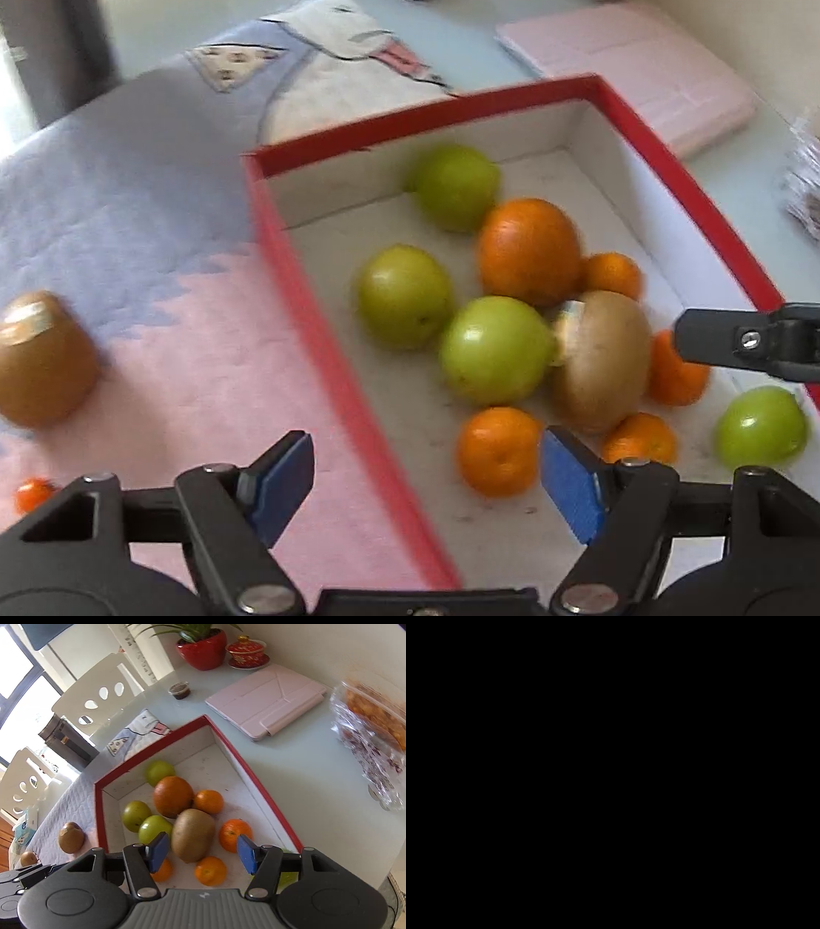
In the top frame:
the kiwi located at column 603, row 358 overall length	6.7 cm
spatial distance the kiwi located at column 603, row 358 to the quilted mat located at column 114, row 232	26.5 cm
the kiwi located at column 603, row 358 distance from lens	23.9 cm
